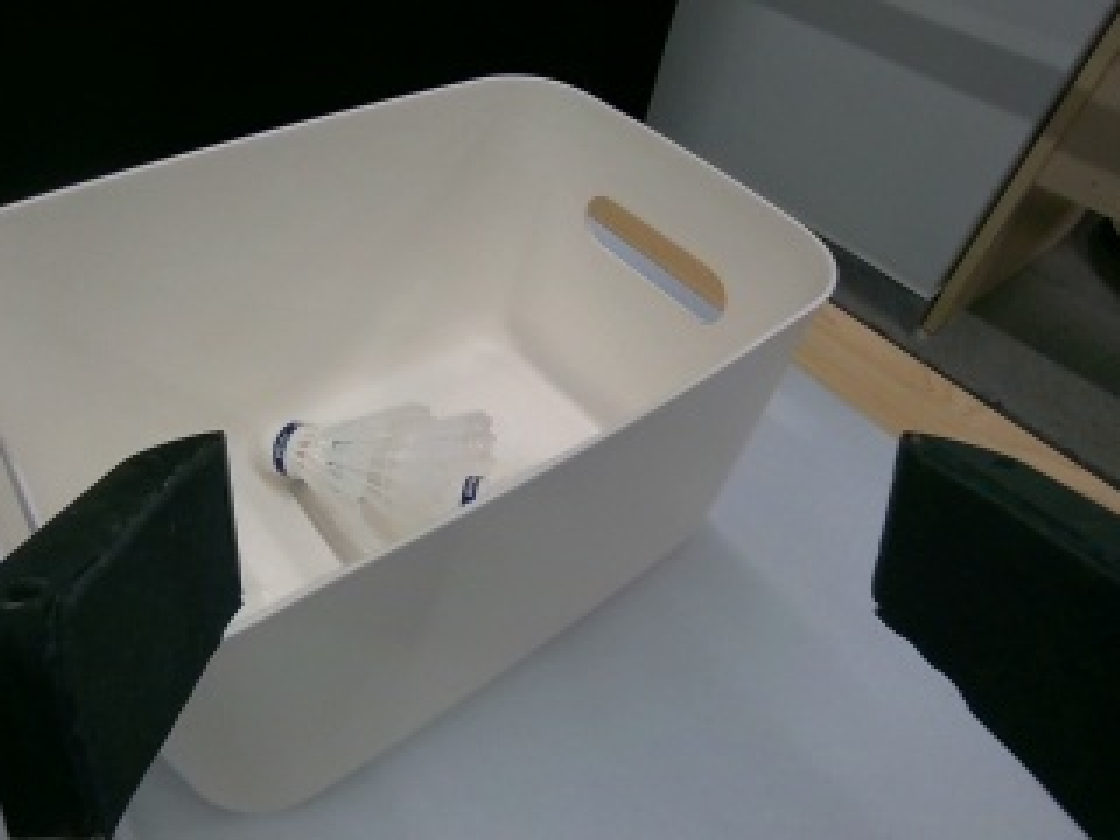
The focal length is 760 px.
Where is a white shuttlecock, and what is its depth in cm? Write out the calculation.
Location: (393, 463)
Edges: (314, 491), (490, 460)
Apparent size = sqrt((490 - 314)^2 + (491 - 460)^2) = 179 px
Real size ≈ 7.9 cm
Distance from the camera = focal length * real size / apparent size = 760 * 7.9 / 179 = 33.5 cm
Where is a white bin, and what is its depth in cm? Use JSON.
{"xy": [351, 264], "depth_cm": 34.3}
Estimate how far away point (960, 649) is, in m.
0.082
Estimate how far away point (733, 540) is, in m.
0.351
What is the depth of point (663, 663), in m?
0.309
